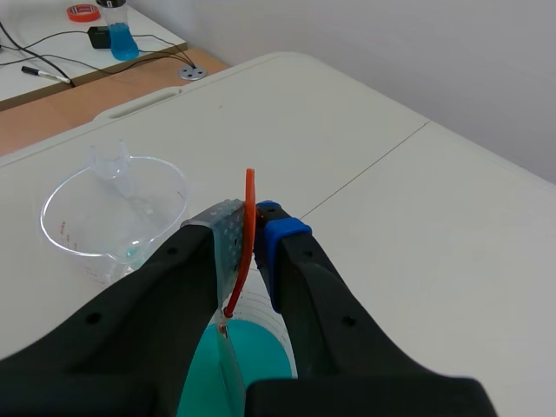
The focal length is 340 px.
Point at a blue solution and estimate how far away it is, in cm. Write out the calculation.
Pixel: (124, 48)
Opposite edges: (111, 45), (132, 38)
Apparent span = √((132 - 111)² + (45 - 38)²) = 22 px
Real span ≈ 5.6 cm
Depth = focal length × real span / apparent span = 340 × 5.6 / 22 = 86.5 cm
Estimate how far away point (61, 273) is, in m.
0.29
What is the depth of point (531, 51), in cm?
45.2
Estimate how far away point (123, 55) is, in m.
0.90
